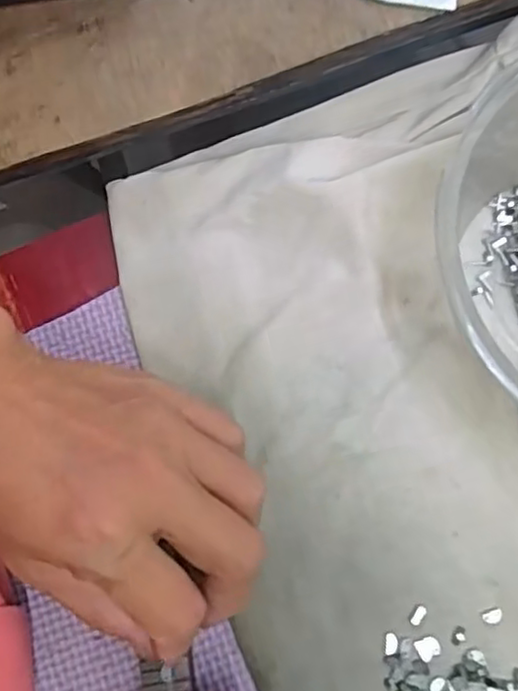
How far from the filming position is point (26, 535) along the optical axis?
20.3 centimetres

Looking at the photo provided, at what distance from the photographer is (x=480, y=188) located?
0.277m

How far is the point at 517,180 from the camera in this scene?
27.6cm

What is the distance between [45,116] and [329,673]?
0.242m

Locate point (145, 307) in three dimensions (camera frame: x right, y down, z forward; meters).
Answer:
(-0.048, -0.017, 0.278)

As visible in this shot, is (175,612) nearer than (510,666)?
Yes

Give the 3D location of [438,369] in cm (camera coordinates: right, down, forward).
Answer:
(7.0, 0.8, 26.5)

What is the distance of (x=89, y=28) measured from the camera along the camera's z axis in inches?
10.52

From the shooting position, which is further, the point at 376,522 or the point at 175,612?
the point at 376,522

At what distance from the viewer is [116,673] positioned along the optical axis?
0.267 metres

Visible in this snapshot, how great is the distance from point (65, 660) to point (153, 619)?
8.1 centimetres

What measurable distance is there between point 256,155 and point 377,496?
14.7cm

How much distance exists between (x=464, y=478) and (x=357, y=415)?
0.149 ft

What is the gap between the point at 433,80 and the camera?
0.287 meters

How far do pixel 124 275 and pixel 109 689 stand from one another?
160 millimetres

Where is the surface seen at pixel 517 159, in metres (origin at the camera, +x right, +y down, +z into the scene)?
(0.108, -0.078, 0.274)

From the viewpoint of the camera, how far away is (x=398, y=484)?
0.862ft

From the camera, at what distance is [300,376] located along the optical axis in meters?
0.269

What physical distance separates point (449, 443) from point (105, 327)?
5.75 inches

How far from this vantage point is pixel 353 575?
26.0cm
